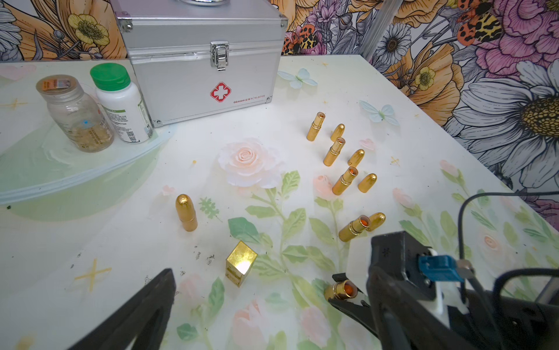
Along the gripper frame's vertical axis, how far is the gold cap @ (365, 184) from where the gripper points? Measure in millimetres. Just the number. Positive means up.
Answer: -96
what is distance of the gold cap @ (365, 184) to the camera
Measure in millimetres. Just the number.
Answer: 357
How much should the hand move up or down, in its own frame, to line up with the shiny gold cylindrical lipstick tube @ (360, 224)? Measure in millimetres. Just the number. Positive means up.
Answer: -93
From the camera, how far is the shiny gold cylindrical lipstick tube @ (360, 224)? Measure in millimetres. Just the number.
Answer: 264
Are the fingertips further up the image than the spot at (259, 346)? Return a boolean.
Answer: true
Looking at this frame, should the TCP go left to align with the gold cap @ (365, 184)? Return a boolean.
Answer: false
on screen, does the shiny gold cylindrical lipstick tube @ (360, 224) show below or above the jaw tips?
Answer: above
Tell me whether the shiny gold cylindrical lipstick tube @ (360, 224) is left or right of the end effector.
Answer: right
